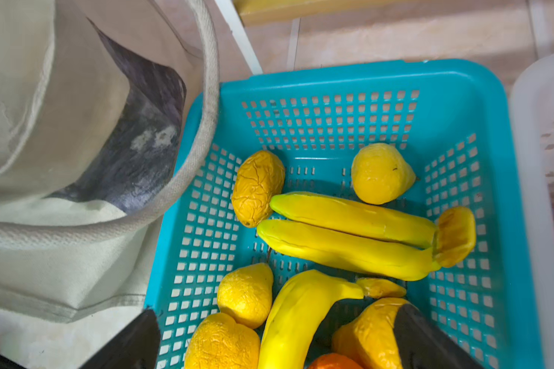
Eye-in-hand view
**Lateral avoidance of the teal basket at pixel (431, 108): which direction should the gripper move?**
left

**Assuming the camera doesn't move, which way should the yellow round fruit at pixel (383, 176) be pushed sideways so it sits in the horizontal centre of the image?**
left

**Will the fingertips go beyond the teal basket at pixel (431, 108) if the gripper is pushed forward 6.2 cm?**
no

**gripper goes 9 cm forward, fingertips short of the yellow round fruit at pixel (383, 176)?**
yes

